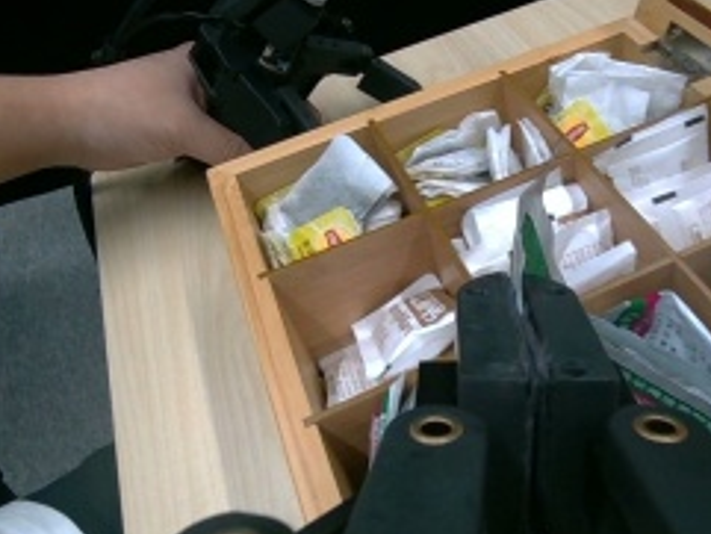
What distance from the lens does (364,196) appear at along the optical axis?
283mm

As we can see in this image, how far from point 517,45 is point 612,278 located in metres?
0.291

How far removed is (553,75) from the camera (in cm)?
30.0

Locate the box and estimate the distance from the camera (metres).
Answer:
(258, 269), 0.261 metres

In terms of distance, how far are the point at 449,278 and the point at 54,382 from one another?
1.061 m

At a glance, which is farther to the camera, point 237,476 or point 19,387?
point 19,387

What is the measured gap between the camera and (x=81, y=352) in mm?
1185

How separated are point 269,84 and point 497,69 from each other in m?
0.117

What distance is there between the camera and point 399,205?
0.943ft

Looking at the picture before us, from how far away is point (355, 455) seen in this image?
230mm

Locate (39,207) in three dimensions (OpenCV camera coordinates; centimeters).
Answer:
(-65.9, -12.4, 147.7)

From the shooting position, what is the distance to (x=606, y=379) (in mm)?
73

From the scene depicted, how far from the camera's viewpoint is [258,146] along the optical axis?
0.350 meters

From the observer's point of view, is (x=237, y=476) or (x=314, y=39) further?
(x=314, y=39)

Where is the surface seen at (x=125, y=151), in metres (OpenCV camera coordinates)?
(-0.122, -0.062, 0.370)

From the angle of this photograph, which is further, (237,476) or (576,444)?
(237,476)

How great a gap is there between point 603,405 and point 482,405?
0.58 inches

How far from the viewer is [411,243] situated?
268mm
